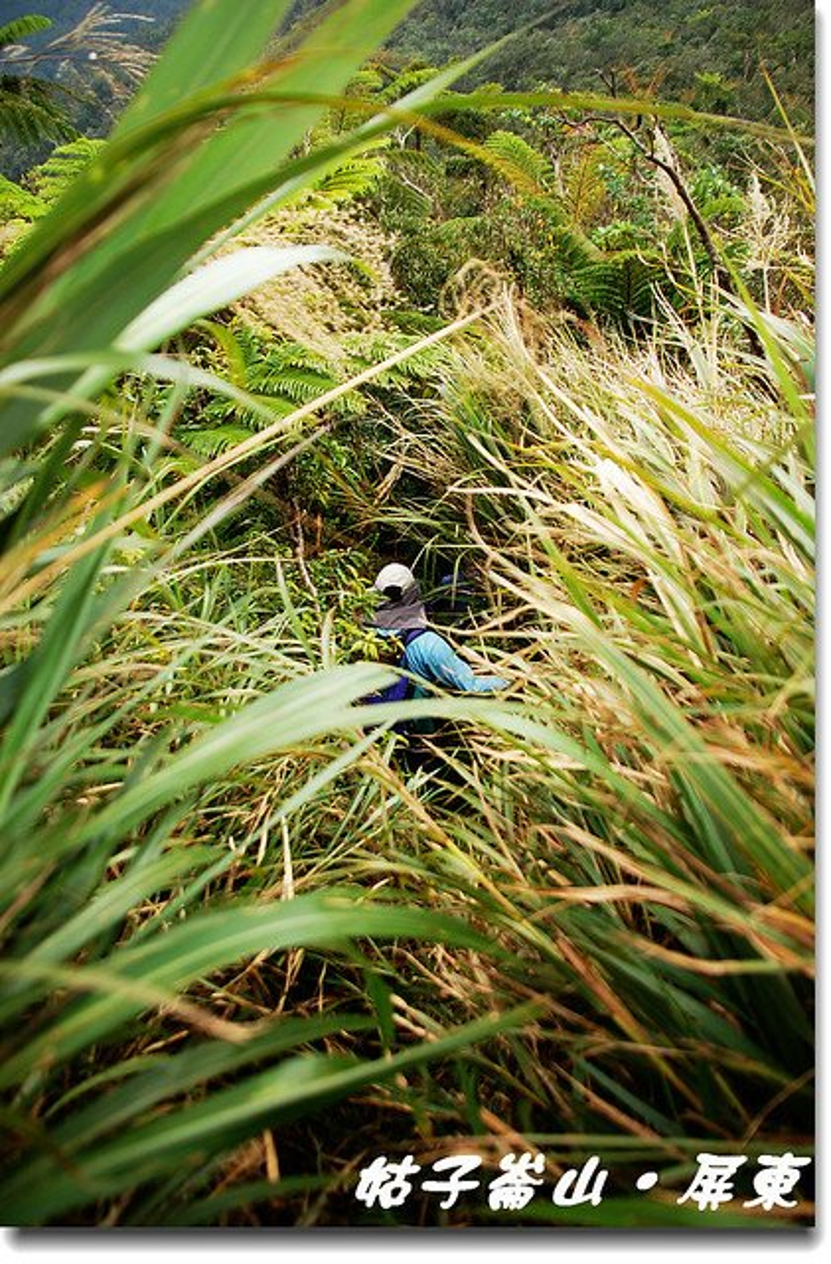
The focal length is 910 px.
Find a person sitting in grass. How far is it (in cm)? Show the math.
Pixel: (423, 670)
Opposite edges: (397, 563), (447, 779)
Apparent size = √((447 − 397)² + (779 − 563)²) = 222 px
Physical size ≈ 94.8 cm
Distance from the camera = focal length × physical size ÷ apparent size = 910 × 94.8 ÷ 222 = 388.6 cm
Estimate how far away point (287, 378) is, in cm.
455.1
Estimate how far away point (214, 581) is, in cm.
327.3
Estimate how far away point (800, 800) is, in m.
1.55
